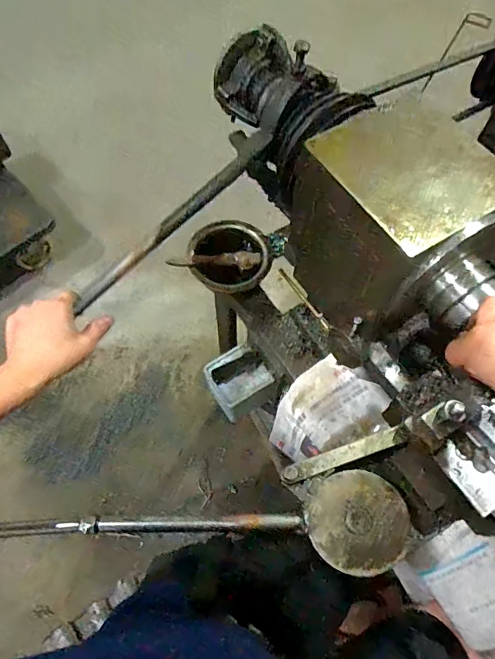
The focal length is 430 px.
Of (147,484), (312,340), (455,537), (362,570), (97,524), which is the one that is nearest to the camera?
(362,570)

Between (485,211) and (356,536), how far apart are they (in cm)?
33.9

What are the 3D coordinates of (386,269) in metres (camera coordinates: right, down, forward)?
(0.147, -0.061, 0.475)

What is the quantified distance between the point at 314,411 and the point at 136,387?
0.919 meters

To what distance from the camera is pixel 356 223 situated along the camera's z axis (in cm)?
52.0

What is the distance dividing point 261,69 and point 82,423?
1.155 meters

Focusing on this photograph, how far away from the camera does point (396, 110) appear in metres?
0.505

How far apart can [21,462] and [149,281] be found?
706mm

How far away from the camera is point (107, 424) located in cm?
133.9

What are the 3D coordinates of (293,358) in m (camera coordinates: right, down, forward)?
(0.074, 0.050, 0.697)

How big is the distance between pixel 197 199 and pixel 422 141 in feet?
0.846

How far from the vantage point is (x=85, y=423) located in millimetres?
1383

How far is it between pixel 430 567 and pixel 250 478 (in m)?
0.803

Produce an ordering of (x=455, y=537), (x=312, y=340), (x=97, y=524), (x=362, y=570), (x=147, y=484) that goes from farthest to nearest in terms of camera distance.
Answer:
(x=147, y=484)
(x=312, y=340)
(x=455, y=537)
(x=97, y=524)
(x=362, y=570)

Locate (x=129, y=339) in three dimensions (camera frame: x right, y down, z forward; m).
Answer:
(-0.400, 0.039, 1.452)

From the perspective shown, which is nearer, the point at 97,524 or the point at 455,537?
the point at 97,524

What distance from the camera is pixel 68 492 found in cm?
125.0

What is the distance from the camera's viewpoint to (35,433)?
1347 millimetres

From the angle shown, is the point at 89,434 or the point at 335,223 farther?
the point at 89,434

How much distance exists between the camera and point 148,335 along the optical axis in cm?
146.2

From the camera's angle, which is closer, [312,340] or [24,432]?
[312,340]

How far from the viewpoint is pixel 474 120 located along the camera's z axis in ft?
2.274

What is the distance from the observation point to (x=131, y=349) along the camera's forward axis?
1.458 metres
